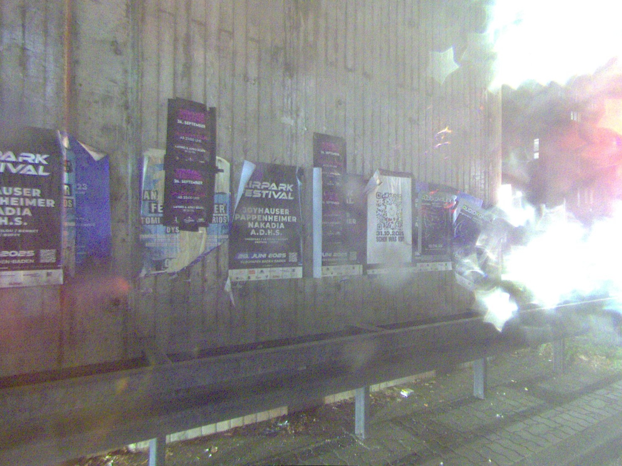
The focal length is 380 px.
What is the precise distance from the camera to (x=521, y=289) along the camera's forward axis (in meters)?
9.26

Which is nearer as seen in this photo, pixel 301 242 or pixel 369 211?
pixel 301 242

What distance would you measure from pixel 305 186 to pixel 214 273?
0.98 m

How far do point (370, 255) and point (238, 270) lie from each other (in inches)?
48.0

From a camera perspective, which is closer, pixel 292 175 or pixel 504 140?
pixel 292 175

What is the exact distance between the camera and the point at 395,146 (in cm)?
358

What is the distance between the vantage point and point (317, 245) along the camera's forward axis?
301cm

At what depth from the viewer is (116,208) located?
7.74 feet

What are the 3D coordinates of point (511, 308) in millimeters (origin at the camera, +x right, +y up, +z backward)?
(3697, -1344, -7043)

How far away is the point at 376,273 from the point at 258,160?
1.45 metres

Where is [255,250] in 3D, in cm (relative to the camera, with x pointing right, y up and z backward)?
(-40, -13, -281)

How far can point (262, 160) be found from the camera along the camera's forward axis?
2855mm

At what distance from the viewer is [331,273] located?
3.17 meters

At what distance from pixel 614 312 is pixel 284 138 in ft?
12.6

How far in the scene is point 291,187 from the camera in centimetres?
298

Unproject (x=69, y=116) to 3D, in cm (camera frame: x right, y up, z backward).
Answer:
(-140, 65, -223)

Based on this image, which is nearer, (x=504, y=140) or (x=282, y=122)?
(x=282, y=122)

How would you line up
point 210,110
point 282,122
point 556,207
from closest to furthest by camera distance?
point 210,110
point 282,122
point 556,207

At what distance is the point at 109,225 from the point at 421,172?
9.05ft

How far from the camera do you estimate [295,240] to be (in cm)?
294

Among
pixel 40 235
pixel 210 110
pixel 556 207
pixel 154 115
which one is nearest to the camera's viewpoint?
pixel 40 235

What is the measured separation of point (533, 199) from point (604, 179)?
14.7 metres

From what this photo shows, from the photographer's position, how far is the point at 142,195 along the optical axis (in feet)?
7.91
